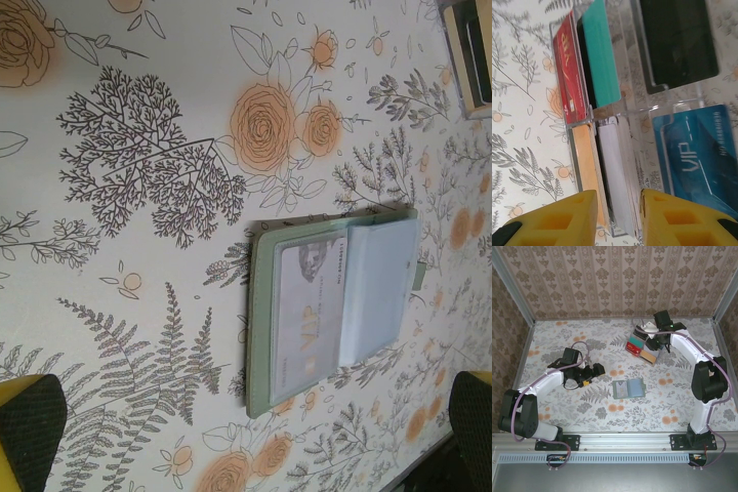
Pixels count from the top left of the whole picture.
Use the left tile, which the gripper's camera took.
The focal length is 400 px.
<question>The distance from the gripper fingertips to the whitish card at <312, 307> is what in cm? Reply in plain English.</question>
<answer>The whitish card at <312, 307> lies roughly 14 centimetres from the fingertips.</answer>
